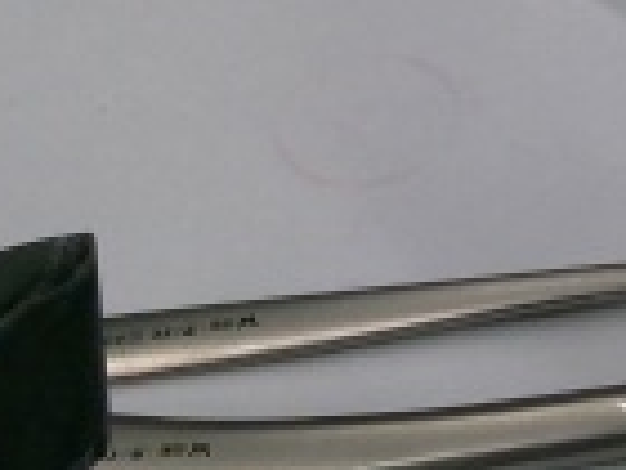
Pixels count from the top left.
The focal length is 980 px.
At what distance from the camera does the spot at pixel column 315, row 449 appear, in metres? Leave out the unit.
0.158
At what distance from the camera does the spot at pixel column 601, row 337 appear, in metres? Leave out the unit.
0.161
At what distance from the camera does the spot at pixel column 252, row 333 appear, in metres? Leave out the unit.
0.174
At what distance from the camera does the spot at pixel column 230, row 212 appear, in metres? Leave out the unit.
0.196
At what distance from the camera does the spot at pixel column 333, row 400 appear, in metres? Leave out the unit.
0.165
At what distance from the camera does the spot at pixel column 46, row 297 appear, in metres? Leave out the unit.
0.078
